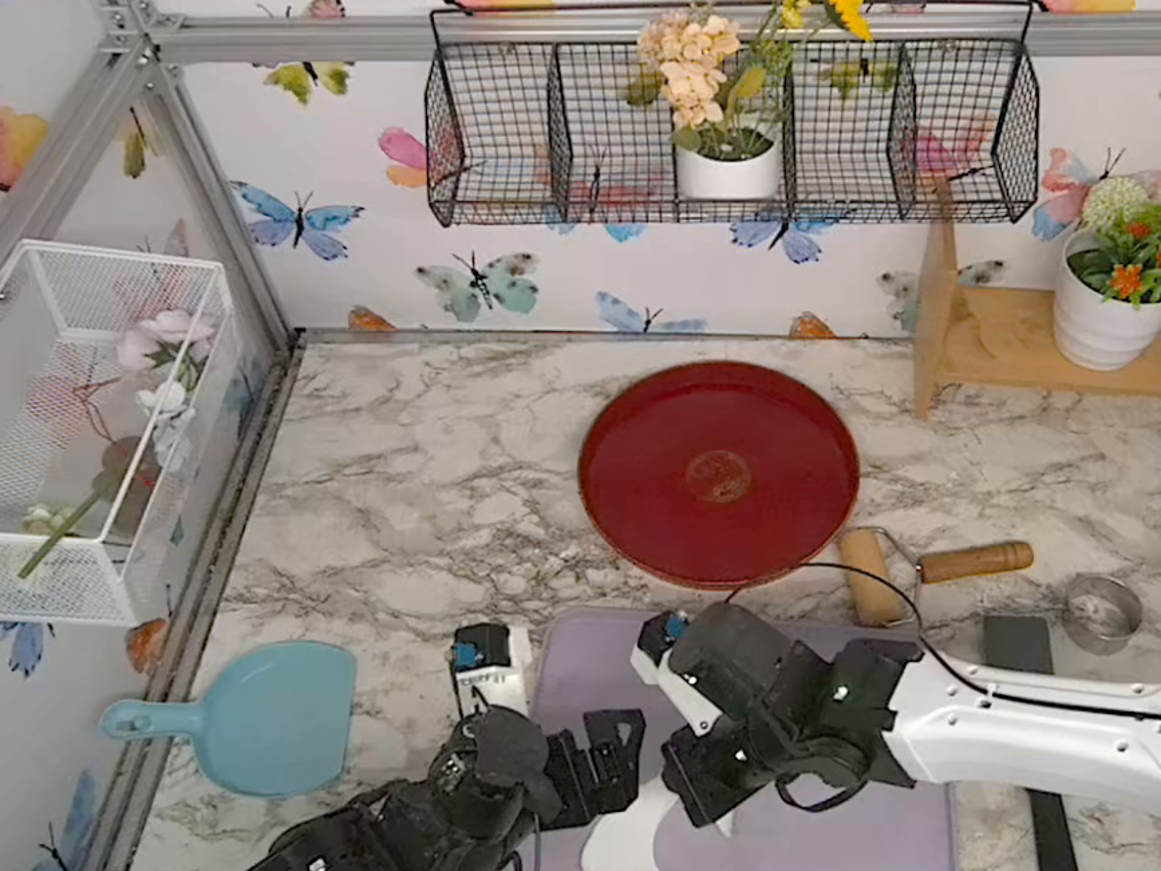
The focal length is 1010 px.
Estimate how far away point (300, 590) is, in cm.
101.8
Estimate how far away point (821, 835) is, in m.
0.857
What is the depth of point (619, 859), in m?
0.840
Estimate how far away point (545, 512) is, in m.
1.081
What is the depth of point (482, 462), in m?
1.120
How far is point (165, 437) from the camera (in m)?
0.712
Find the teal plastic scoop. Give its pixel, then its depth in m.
(272, 717), 0.934 m
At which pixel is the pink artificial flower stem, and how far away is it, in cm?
(162, 343), 77.7 cm
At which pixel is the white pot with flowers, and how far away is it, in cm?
(722, 166), 93.4 cm
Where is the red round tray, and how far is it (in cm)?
(714, 473), 110.2 cm
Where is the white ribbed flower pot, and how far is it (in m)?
(1094, 332), 1.050 m
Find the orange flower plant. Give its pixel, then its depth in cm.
(1145, 249), 99.6 cm
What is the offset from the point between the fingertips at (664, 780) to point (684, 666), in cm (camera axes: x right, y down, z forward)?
2.0, -13.0, -16.1
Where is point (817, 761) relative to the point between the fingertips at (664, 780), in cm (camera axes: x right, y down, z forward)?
10.1, -8.4, -21.1
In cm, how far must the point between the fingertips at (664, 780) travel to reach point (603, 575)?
25.5
